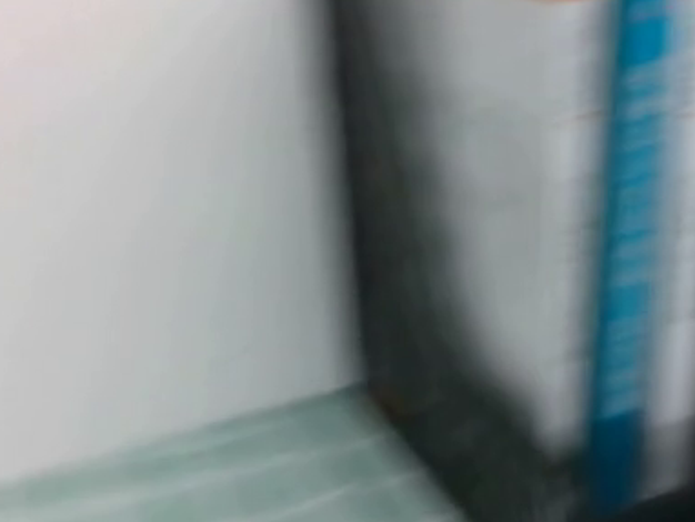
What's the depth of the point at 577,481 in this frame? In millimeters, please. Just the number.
445

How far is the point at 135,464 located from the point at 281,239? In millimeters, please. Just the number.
143

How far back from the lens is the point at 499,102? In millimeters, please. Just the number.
442

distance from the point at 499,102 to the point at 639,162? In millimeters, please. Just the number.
68

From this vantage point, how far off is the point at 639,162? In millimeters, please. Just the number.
400

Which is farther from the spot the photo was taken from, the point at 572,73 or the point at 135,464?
point at 135,464

